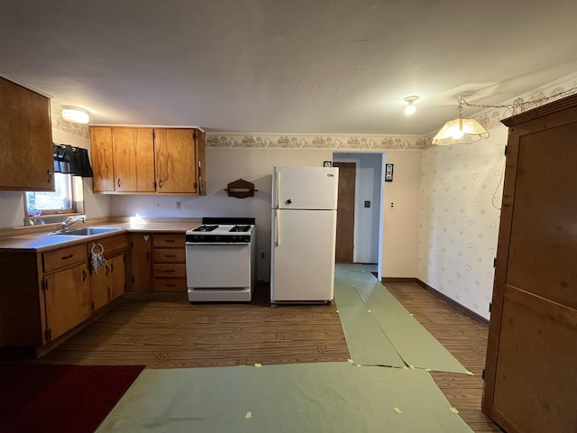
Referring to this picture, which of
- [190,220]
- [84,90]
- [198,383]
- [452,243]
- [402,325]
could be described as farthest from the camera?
[190,220]

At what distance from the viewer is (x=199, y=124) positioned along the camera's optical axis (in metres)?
2.99

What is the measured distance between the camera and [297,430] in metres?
1.31

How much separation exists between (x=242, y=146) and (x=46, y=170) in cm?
212

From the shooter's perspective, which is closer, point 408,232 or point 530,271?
point 530,271

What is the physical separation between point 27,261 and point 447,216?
4252 mm

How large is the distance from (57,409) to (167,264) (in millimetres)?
1611

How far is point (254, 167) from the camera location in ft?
11.4

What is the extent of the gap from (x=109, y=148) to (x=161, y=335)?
2466mm

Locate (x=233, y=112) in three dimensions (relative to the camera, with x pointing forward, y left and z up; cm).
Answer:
(252, 60, 115)

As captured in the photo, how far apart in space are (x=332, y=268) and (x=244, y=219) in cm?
148

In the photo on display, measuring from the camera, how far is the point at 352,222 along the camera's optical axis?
458cm

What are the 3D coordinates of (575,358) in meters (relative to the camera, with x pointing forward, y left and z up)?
(1.02, -1.27, -0.63)

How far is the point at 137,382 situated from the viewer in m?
1.65

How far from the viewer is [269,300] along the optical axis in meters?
2.97

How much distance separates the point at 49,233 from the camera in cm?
247

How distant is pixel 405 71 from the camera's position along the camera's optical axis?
165 centimetres

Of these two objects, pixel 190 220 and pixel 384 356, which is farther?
pixel 190 220

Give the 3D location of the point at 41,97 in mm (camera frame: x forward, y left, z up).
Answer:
(2094, 2254, 1084)

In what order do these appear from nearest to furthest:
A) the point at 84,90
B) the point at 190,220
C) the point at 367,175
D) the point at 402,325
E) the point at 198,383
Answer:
the point at 198,383, the point at 84,90, the point at 402,325, the point at 190,220, the point at 367,175

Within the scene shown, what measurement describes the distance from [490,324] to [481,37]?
169 centimetres

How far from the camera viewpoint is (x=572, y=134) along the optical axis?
1.03 metres

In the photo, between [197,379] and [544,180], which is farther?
[197,379]
